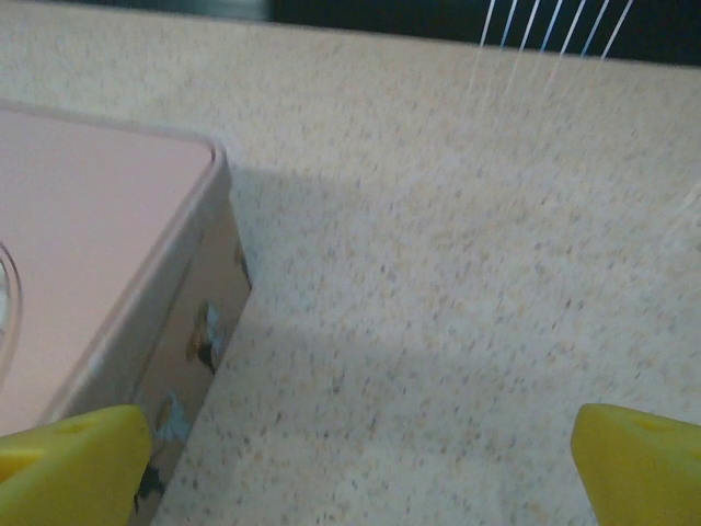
What distance is pixel x=390, y=79 from the camera at? -> around 355 mm
I'd like to know the distance between pixel x=667, y=305 and pixel x=582, y=377. -> around 73 mm
Distance to pixel x=549, y=489 exceeds distance to pixel x=99, y=392 by how much? -> around 57 mm
Farther one, pixel x=12, y=179 or pixel x=582, y=377? -> pixel x=582, y=377
